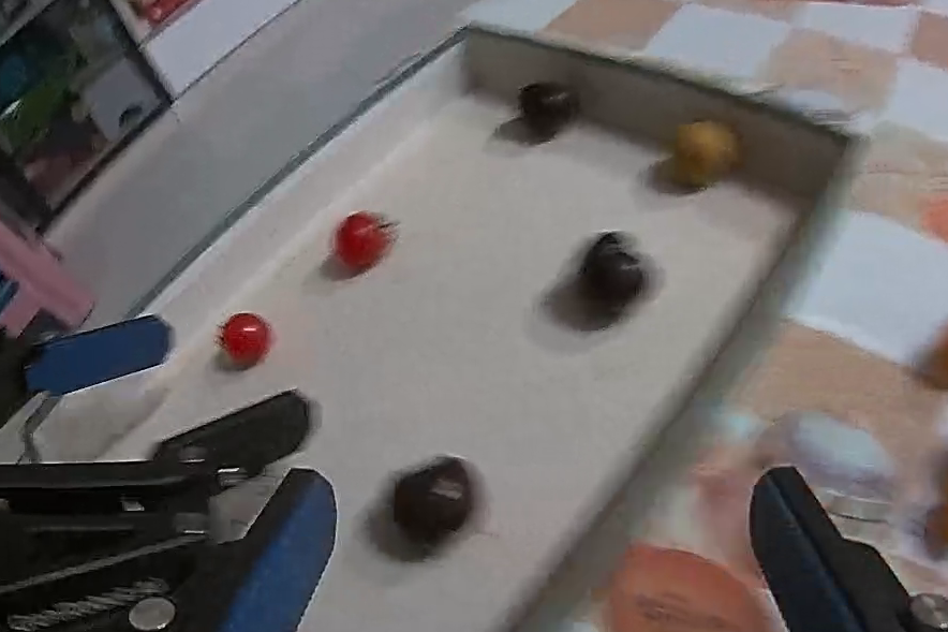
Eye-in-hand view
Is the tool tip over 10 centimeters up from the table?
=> no
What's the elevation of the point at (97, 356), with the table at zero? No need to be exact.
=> about 6 centimeters
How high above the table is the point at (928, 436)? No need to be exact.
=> about 0 centimeters
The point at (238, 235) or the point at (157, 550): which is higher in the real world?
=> the point at (157, 550)
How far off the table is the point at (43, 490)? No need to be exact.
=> about 10 centimeters
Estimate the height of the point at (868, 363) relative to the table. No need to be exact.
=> about 0 centimeters
